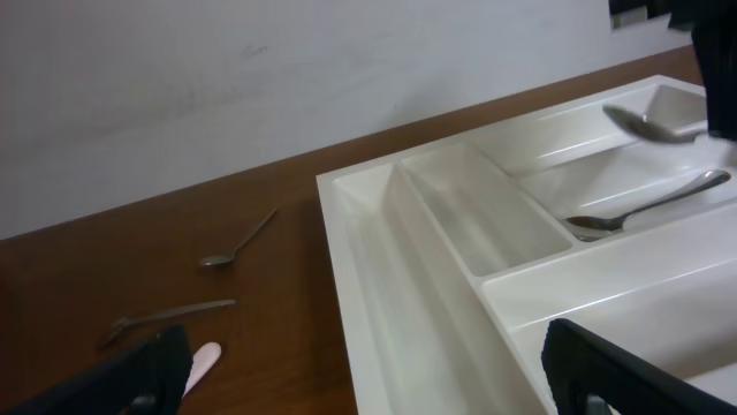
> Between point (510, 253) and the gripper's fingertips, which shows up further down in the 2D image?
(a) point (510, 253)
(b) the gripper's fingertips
(b)
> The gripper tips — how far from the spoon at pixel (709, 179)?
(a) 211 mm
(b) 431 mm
(b)
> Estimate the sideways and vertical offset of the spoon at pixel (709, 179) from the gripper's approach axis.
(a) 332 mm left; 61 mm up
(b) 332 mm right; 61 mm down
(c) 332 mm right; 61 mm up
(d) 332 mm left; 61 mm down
(b)
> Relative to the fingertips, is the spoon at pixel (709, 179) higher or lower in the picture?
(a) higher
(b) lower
(a)
